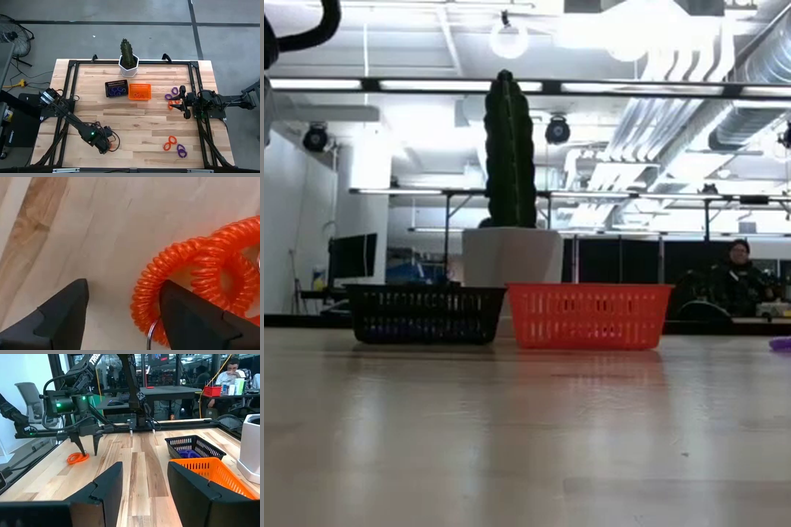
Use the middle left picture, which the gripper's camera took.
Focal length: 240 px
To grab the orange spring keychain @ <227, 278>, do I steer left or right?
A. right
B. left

A

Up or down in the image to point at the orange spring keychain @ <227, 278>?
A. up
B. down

A

